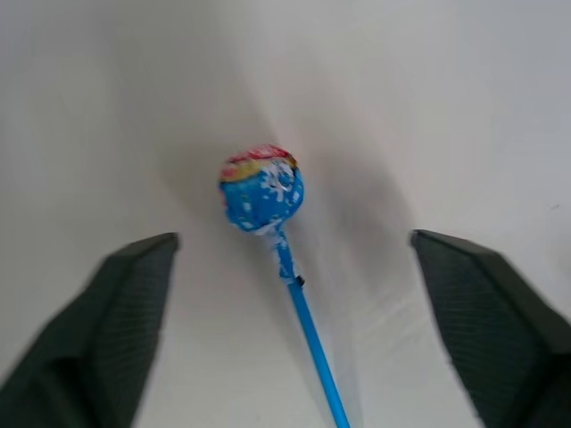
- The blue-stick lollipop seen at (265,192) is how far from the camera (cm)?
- 9.8 centimetres
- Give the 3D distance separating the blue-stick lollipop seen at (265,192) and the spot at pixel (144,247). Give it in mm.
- 35 millimetres
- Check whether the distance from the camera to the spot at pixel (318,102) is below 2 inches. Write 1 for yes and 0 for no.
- 0
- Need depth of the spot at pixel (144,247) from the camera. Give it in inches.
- 3.3 inches
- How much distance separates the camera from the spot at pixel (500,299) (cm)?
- 6.5 centimetres
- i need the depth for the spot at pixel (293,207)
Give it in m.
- 0.100 metres
